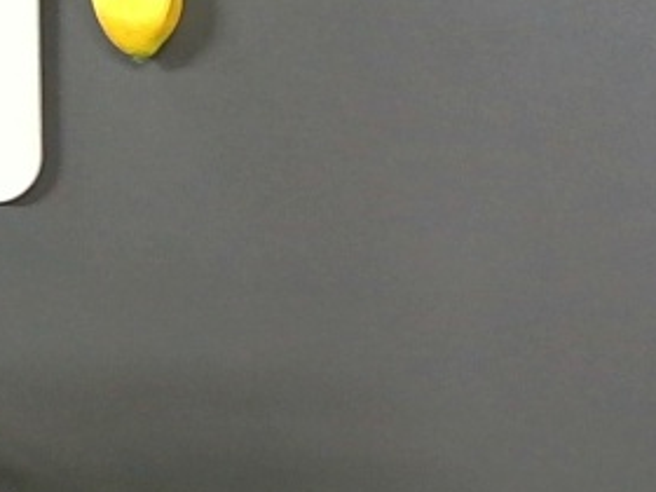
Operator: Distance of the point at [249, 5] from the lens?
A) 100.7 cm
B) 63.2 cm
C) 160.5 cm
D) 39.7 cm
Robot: B
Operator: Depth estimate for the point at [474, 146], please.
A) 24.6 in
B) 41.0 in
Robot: A
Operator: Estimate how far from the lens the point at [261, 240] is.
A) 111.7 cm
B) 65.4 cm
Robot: B
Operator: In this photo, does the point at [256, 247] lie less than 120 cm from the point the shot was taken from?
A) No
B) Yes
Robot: B
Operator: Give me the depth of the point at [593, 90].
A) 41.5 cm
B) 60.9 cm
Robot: B
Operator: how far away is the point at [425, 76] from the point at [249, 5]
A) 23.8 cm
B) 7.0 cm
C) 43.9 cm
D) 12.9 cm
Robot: D
